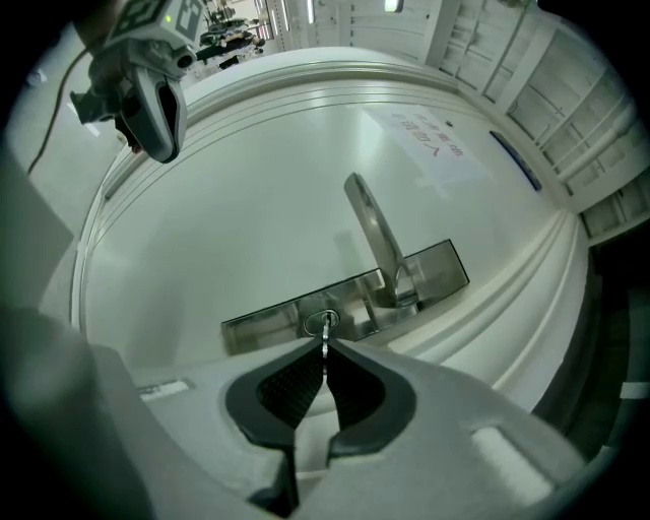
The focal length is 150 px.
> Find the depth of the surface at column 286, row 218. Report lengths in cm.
20.6 centimetres
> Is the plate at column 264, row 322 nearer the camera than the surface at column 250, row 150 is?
Yes
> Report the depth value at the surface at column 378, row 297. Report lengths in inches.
6.3 inches
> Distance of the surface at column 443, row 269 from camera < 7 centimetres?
No
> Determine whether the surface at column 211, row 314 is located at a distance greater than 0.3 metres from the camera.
No
